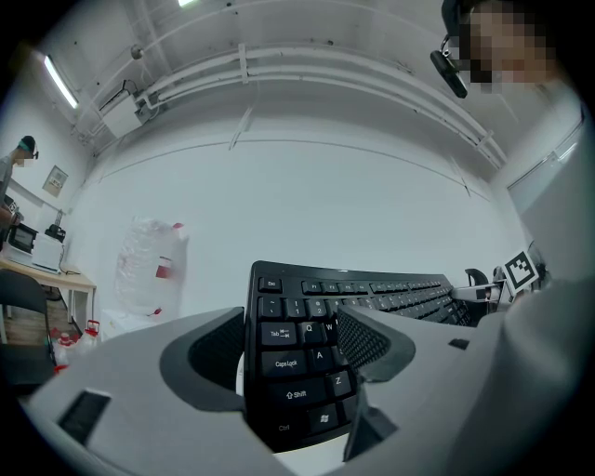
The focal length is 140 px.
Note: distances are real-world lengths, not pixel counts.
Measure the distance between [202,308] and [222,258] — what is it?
28.2cm

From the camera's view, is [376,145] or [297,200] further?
[376,145]

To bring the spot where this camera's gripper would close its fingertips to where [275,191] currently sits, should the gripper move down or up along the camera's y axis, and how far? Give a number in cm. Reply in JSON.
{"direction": "up", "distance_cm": 33.4}

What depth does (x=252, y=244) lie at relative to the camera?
2.350ft

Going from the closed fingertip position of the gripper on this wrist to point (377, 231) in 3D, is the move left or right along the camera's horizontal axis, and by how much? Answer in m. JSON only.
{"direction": "right", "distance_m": 0.468}

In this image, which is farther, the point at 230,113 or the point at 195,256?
the point at 230,113

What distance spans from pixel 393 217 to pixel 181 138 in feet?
7.097

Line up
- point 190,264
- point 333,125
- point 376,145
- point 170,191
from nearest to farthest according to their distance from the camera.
point 190,264, point 170,191, point 376,145, point 333,125

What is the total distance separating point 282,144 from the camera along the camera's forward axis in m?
0.979

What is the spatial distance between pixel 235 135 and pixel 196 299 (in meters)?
1.285

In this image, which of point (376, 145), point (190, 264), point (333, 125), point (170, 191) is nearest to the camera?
point (190, 264)

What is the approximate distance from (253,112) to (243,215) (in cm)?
140.2

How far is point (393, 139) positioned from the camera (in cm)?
117.1

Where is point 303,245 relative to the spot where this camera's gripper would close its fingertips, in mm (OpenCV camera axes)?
(26, -11, 611)

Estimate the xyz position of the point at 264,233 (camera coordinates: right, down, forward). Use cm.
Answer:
(-17.3, -2.1, 73.8)

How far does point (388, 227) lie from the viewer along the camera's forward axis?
2.525 feet

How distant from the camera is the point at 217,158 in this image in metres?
0.934

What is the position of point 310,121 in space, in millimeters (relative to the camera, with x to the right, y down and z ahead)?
(143, -1186, 1180)

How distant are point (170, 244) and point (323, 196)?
0.904 meters

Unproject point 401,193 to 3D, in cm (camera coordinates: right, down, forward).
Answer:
(76.0, -32.2, 86.1)

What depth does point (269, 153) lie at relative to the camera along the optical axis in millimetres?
943

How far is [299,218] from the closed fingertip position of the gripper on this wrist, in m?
0.682

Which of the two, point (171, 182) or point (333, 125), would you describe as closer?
point (171, 182)

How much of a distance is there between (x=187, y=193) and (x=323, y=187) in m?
0.945

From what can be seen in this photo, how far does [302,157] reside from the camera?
93.2 cm

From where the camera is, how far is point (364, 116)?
1.282 meters

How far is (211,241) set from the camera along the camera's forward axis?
2.353 feet
